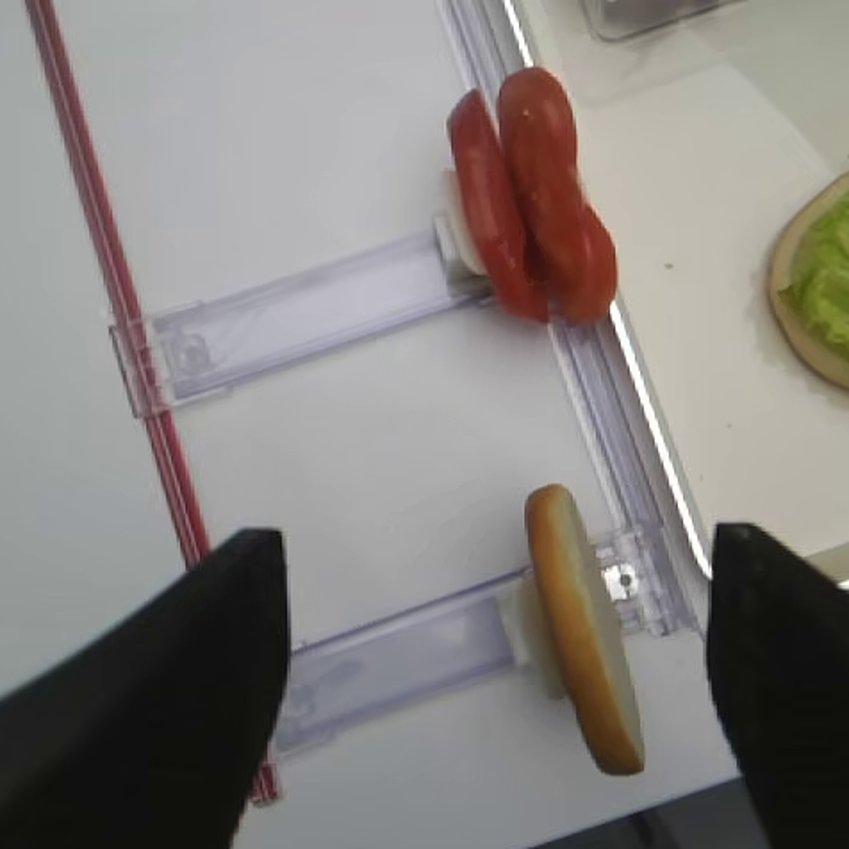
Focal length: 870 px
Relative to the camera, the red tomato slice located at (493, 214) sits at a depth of 29.3 centimeters.
